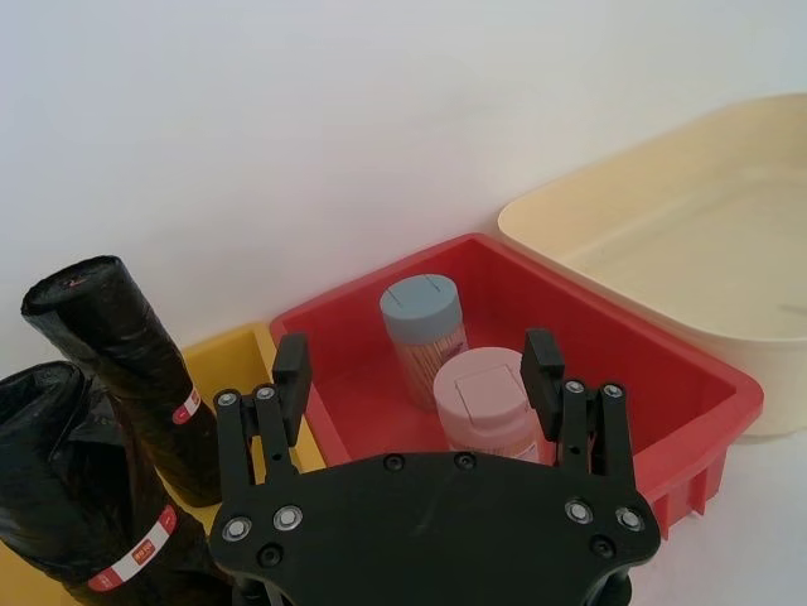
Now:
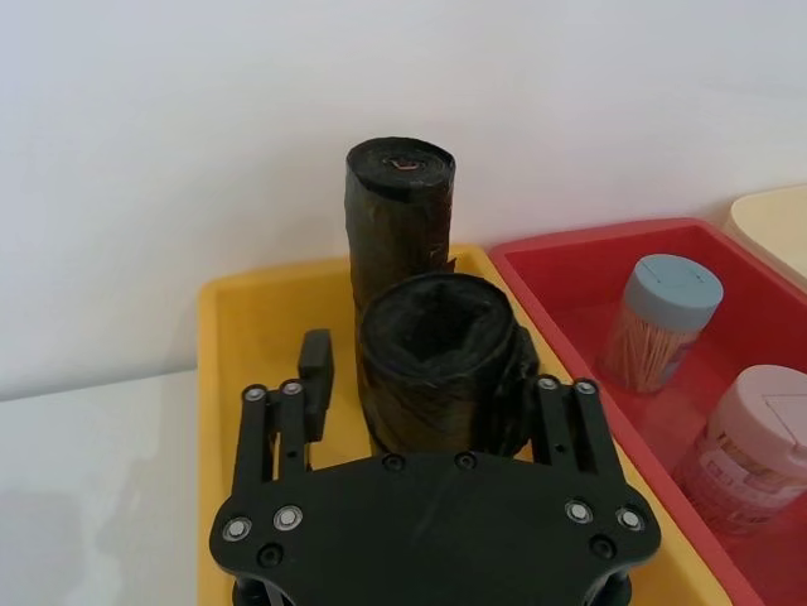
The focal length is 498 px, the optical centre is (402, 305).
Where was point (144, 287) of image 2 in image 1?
out of view
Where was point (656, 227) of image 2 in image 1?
[432, 254]
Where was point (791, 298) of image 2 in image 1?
[543, 281]
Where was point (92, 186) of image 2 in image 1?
out of view
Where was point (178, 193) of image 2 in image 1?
out of view
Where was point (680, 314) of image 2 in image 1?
[420, 329]
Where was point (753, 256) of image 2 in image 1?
[517, 253]
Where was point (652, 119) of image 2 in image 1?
[372, 167]
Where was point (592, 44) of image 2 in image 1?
[272, 129]
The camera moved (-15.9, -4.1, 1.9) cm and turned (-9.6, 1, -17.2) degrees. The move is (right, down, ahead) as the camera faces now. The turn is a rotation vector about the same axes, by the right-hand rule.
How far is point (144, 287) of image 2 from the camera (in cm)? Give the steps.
Same point in image 1: out of view, so can't triangulate
Depth ≈ 31.7 cm
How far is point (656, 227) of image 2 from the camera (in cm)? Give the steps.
Same point in image 1: (432, 254)
Lens distortion: small
Without the rotation = (432, 254) rotated by (9.6, -1, 17.2) degrees = (451, 179)
Parallax in x = 451 − 656 = -205 px
Pixels from centre = 451 − 402 = 49 px
Depth = (focal length × move right − pixels from centre × move ahead) / parallax = (498 × (-15.9) − 49 × 1.9) / (-205) = (-7918.2 − 93.1) / (-205) = -8011.3 / (-205) = 39.1 cm
